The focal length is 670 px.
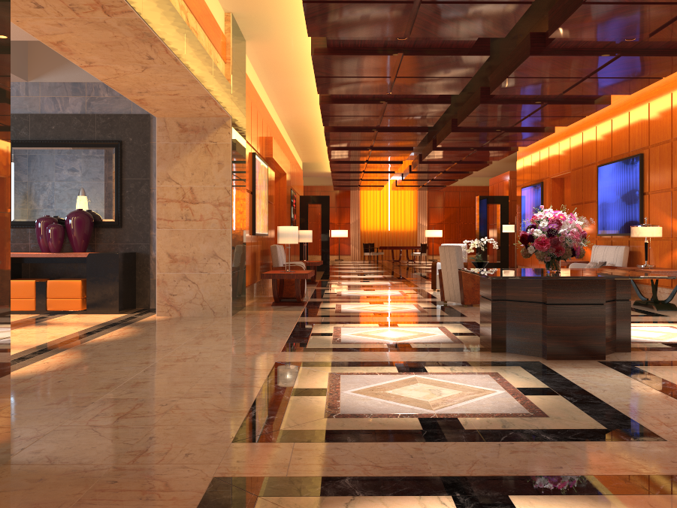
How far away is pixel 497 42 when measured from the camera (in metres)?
10.4

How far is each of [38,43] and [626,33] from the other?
27.4ft

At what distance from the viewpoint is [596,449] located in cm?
338

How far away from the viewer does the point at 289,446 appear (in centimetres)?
345

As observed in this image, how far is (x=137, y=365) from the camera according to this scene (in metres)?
5.65

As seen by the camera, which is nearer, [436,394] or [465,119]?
[436,394]

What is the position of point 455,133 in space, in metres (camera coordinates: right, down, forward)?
(2.46, -2.53, 13.86)

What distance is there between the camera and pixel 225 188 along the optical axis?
916cm

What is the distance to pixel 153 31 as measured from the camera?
17.6 ft

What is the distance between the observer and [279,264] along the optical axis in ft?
38.7

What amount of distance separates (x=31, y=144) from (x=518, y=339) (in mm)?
7923

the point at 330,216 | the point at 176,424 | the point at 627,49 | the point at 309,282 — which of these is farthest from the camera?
the point at 330,216

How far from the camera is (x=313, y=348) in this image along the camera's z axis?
6517 millimetres

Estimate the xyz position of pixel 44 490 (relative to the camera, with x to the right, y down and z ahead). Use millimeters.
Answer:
(-1244, 1001, 2866)

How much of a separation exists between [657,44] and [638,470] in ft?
20.8

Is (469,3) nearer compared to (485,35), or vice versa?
(469,3)

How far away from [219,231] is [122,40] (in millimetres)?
3868

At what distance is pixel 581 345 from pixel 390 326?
2.74 m

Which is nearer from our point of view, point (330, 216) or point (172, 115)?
point (172, 115)

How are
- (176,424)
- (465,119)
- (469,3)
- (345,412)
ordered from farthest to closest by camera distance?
(465,119)
(469,3)
(345,412)
(176,424)

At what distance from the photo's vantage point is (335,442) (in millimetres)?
3501

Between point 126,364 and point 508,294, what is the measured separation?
3.47 metres

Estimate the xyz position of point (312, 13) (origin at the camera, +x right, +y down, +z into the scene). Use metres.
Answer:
(-0.26, -2.36, 6.51)
